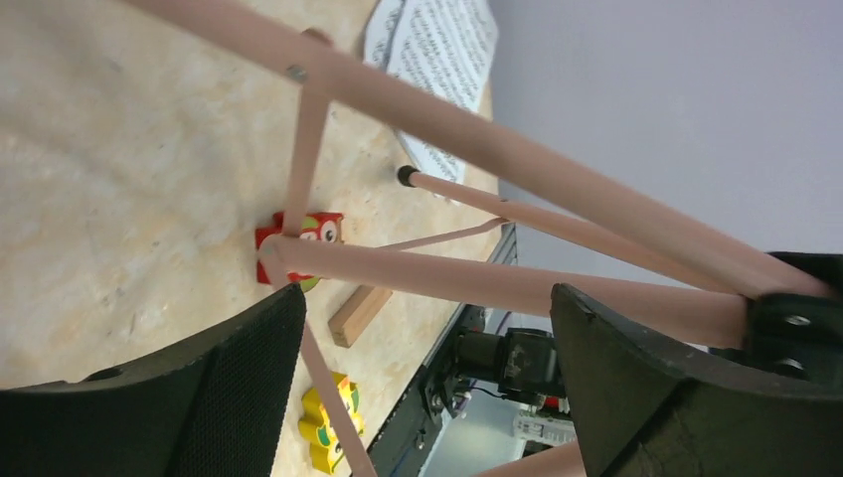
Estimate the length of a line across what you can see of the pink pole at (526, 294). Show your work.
Physical span ≈ 21.8 cm
Opposite edges: (260, 259), (744, 323)
Span in the image = √((744 - 260)² + (323 - 259)²) = 488 px
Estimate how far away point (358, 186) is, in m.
0.37
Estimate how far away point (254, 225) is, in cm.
27.3
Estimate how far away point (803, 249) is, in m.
0.62
